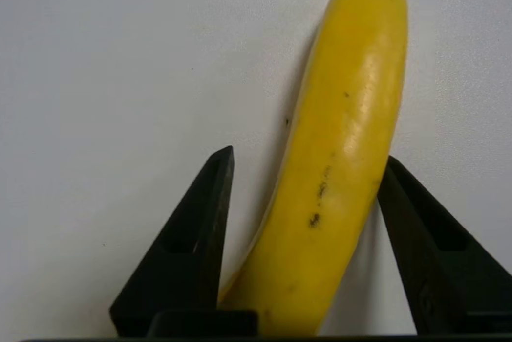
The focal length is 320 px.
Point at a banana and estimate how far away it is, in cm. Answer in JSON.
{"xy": [284, 285], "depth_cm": 9.5}
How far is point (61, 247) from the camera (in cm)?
12.8
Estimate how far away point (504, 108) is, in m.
0.14
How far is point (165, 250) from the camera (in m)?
0.08
